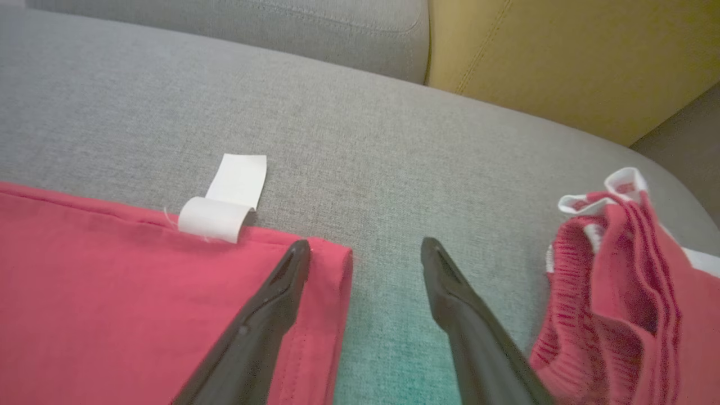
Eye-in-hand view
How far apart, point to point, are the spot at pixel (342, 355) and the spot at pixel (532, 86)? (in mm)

364 mm

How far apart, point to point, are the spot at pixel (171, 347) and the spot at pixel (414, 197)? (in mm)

136 mm

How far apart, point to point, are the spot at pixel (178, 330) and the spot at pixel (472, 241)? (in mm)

149 mm

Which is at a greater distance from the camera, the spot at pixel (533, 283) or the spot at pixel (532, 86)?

the spot at pixel (532, 86)

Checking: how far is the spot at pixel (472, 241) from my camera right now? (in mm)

159 mm

